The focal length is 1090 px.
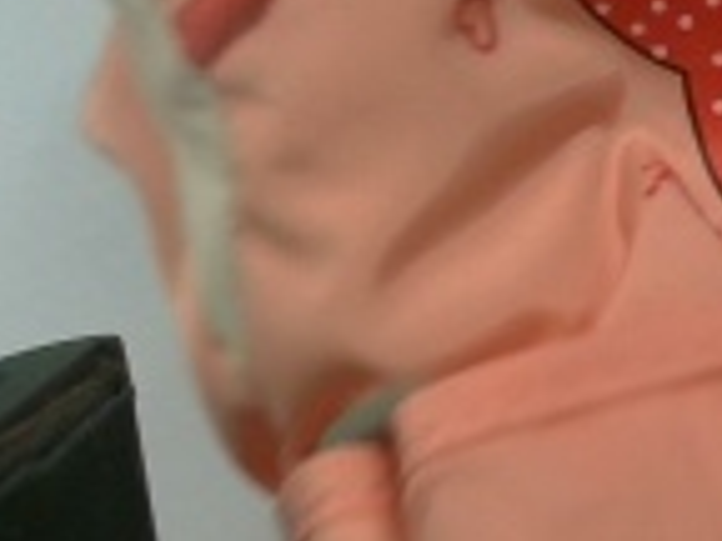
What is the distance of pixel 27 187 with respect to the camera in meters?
0.190

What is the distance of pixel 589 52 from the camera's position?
9.2cm

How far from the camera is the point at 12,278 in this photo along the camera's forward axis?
18.5cm

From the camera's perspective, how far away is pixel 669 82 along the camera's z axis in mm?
91

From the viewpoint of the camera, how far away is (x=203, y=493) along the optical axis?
165 millimetres
